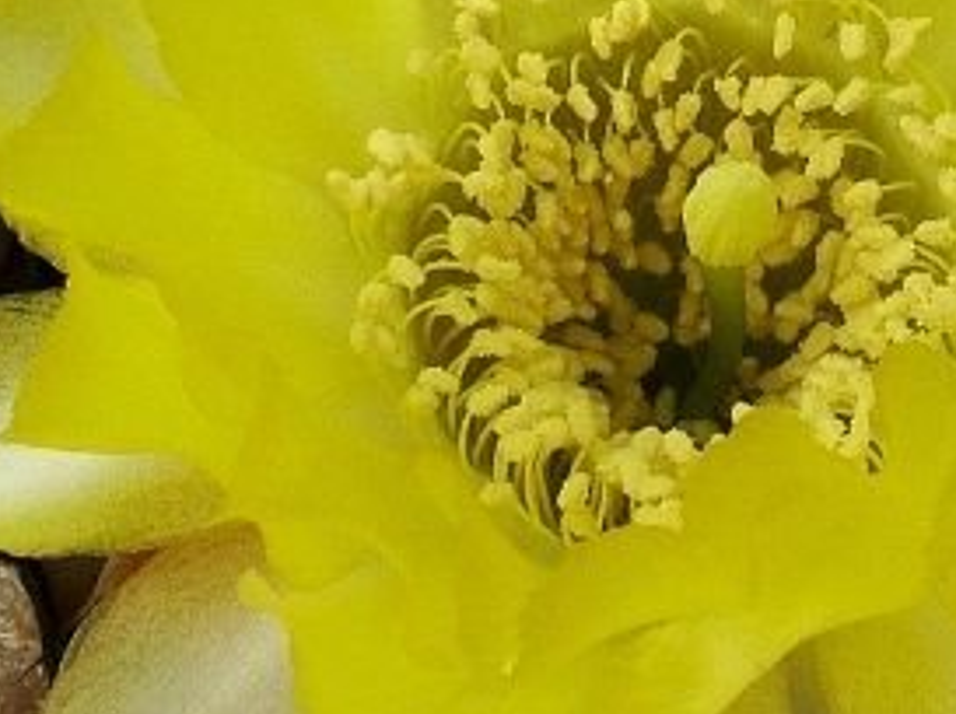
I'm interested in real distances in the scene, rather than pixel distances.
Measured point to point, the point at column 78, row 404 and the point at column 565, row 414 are two centimetres apart.
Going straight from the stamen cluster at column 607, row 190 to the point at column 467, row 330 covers one centimetre.
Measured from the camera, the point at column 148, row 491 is sixteen centimetres away.
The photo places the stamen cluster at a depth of eighteen centimetres.
